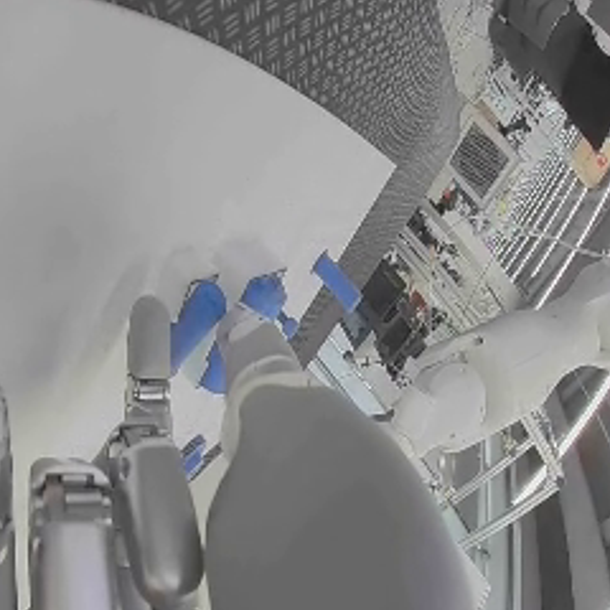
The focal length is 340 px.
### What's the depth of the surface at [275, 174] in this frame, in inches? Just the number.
6.4

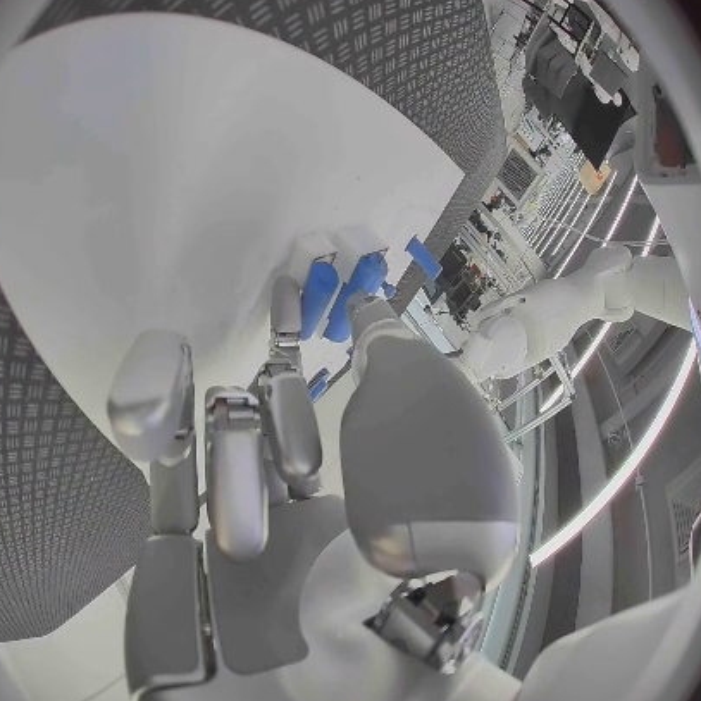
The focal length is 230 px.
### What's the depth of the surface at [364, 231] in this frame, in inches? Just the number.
6.0

